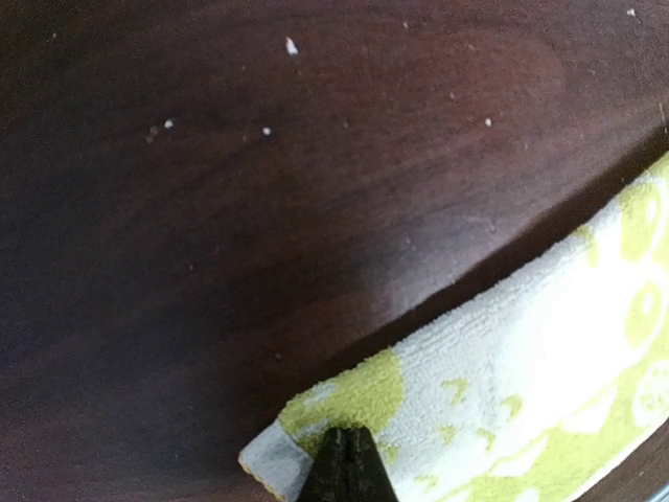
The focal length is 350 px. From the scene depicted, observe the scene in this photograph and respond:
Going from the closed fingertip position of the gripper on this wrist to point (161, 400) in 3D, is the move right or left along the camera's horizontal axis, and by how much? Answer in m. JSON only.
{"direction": "left", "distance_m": 0.054}

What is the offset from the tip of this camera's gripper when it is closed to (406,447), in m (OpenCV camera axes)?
(0.018, 0.003, 0.003)

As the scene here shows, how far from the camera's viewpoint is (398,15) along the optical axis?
72mm

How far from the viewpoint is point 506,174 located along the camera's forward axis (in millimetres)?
83

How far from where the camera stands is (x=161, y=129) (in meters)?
0.073

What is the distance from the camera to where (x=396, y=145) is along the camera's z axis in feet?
0.259

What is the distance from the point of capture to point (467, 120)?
7.9 cm

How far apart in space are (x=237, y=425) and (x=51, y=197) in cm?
8.3

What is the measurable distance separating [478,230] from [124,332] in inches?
3.86

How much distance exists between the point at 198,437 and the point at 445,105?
115 mm

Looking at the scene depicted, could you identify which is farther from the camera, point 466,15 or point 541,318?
point 541,318

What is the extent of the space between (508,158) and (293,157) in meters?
0.055

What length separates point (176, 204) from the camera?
3.03 inches

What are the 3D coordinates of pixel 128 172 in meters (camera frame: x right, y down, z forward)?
(-0.053, -0.022, 0.074)

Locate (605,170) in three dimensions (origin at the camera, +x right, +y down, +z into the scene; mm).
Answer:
(81, -28, 86)

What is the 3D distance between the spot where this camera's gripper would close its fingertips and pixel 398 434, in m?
0.016

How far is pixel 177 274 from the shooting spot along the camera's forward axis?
0.080m

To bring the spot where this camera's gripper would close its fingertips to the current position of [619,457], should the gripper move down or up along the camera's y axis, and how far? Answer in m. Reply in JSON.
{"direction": "down", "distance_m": 0.036}

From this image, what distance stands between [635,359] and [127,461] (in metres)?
0.194

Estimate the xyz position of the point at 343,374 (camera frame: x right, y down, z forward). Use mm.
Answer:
(0, 30, 90)

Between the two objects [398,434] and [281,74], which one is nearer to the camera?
[281,74]

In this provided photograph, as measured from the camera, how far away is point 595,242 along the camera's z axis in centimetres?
8.9

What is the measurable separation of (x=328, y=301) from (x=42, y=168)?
0.088 m

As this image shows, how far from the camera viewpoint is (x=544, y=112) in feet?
0.263
